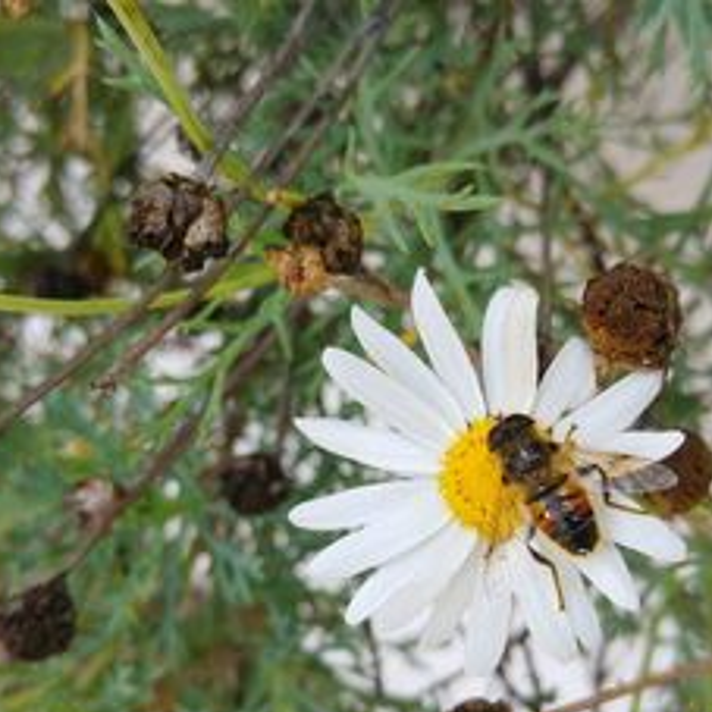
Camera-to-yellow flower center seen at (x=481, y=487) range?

9.4 inches

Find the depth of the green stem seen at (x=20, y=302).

8.7 inches

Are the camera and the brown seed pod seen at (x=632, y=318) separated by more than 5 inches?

yes

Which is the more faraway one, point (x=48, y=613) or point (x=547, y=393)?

point (x=48, y=613)

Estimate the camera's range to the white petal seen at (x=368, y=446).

9.3 inches

